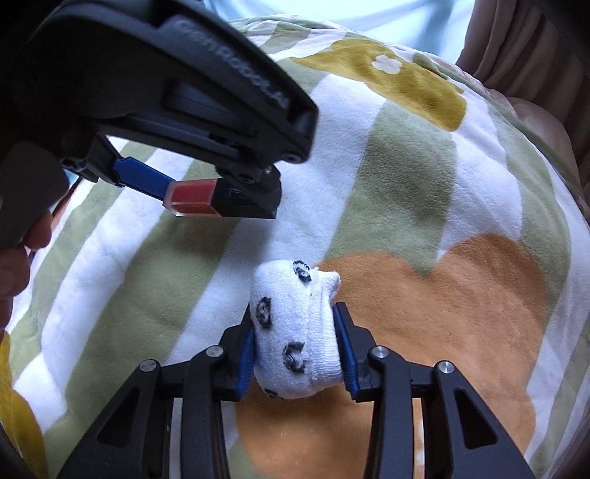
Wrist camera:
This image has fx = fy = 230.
Would you say the soft blanket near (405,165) or the rolled white sock is farther from the camera? Reply in plain English.
The more distant is the soft blanket.
What's the length of the vector from the rolled white sock near (295,331) to the soft blanket? Round it. Reply in plain English.
approx 5 in
